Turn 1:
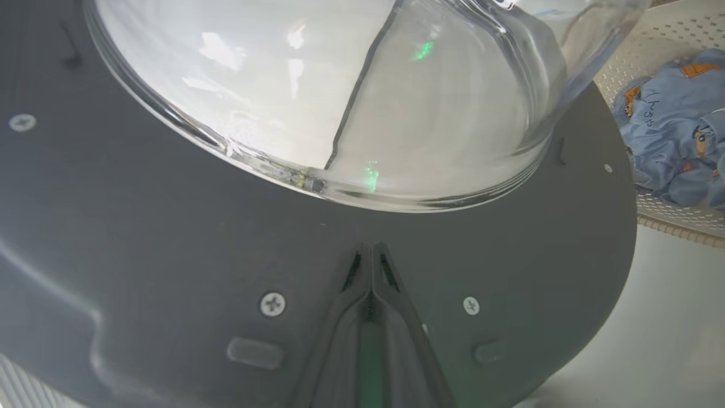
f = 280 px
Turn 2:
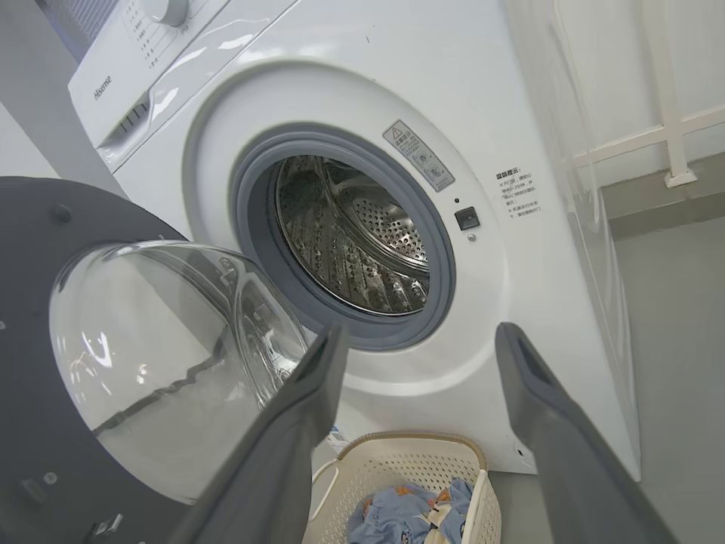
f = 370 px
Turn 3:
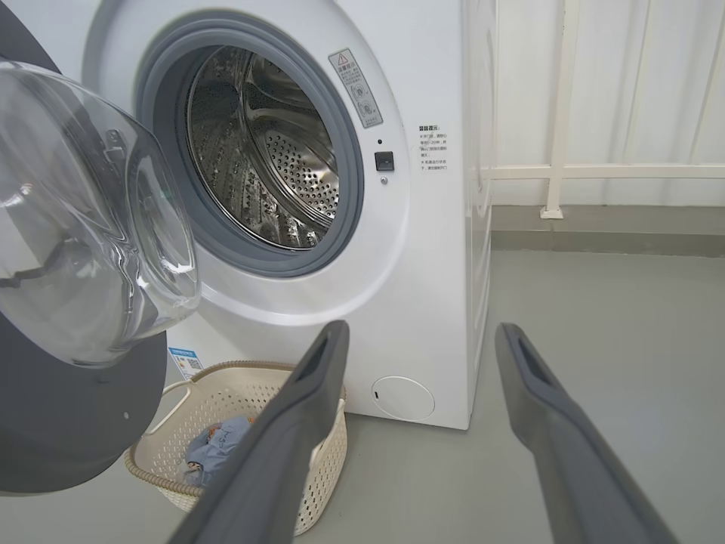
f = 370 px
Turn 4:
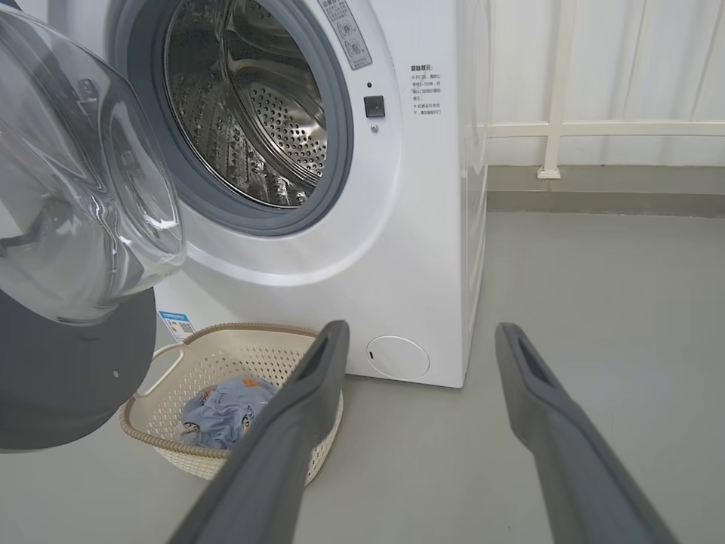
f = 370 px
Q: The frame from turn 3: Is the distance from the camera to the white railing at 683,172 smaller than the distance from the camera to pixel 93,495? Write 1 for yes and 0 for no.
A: 0
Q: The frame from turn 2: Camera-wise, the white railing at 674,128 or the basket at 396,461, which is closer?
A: the basket
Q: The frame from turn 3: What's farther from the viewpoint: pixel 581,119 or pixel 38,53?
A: pixel 581,119
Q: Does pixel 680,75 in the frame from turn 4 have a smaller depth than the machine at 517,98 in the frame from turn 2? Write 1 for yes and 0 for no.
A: 0
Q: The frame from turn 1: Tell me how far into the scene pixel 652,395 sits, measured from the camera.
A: 36.0 centimetres
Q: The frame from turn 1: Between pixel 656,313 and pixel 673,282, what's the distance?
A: 5.0 centimetres
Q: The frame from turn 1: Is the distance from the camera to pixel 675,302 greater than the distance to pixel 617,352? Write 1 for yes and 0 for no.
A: 0
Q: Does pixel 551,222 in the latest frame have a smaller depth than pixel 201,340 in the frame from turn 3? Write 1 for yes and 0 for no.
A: 0
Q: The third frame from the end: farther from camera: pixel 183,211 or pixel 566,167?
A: pixel 183,211
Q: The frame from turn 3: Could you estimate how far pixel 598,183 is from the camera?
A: 119.1 centimetres
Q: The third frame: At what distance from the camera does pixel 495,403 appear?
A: 66.2 centimetres
